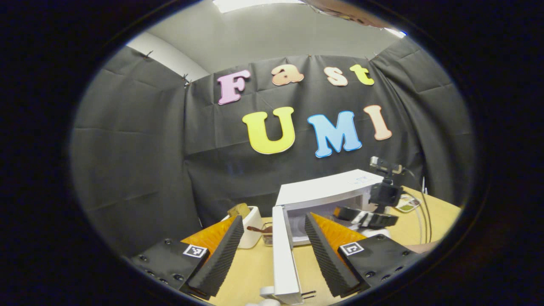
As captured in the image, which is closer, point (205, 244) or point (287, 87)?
point (205, 244)

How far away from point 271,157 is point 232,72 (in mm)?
921

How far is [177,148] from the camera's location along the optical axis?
75.8cm

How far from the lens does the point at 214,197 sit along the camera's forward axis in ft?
2.715

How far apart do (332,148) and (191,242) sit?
908mm

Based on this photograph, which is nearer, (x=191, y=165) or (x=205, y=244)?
(x=205, y=244)

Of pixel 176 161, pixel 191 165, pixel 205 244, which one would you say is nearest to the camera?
pixel 205 244

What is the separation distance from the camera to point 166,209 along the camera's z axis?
0.569m

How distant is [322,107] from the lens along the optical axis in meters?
0.864

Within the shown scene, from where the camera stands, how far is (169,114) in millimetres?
729

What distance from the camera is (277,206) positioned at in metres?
0.418

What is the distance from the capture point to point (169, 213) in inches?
22.84

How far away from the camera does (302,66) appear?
2.989ft

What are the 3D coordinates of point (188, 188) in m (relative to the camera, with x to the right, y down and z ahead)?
(-0.558, 0.257, 0.765)

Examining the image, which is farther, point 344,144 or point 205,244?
point 344,144

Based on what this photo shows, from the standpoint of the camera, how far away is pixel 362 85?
2.755 ft

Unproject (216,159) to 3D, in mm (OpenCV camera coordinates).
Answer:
(-362, 32, 843)

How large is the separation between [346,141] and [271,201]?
66.9 cm

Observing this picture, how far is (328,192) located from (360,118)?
0.754 meters

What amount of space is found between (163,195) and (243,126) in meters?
0.728

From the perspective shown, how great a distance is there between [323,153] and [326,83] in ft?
2.109

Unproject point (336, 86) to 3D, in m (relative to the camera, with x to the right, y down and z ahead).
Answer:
(0.523, -0.626, 0.867)

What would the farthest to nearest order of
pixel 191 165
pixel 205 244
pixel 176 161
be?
pixel 191 165 > pixel 176 161 > pixel 205 244
